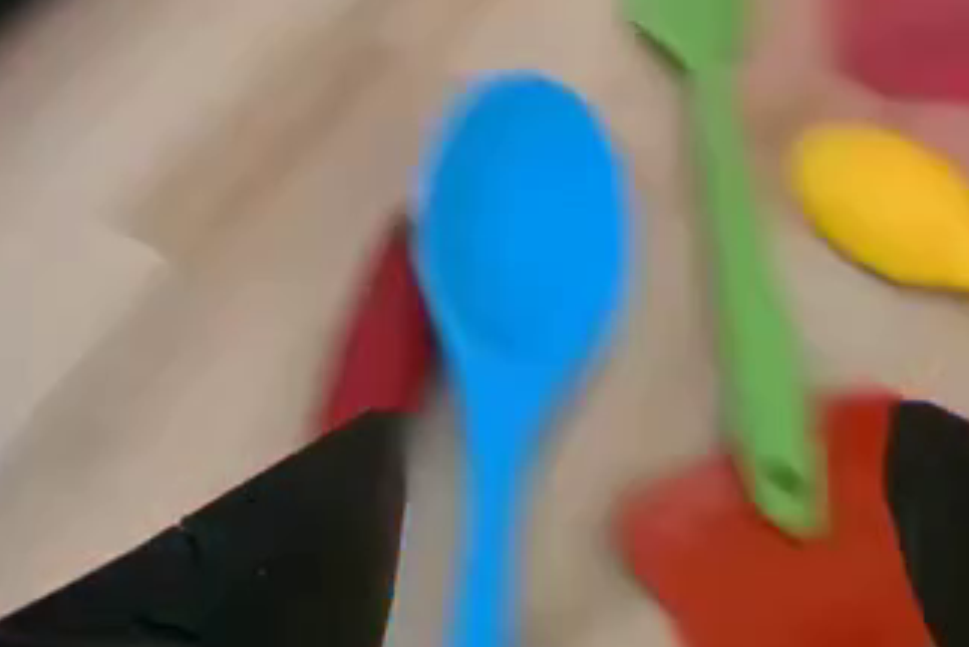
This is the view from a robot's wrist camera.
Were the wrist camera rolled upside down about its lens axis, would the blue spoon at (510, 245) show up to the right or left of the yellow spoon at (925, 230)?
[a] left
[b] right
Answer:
b
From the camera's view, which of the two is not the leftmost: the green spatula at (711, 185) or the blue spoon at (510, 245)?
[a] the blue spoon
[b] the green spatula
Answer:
b
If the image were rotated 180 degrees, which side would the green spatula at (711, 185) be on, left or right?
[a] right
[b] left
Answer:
b
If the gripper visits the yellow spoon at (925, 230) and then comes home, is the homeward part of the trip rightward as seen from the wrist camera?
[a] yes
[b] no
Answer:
b
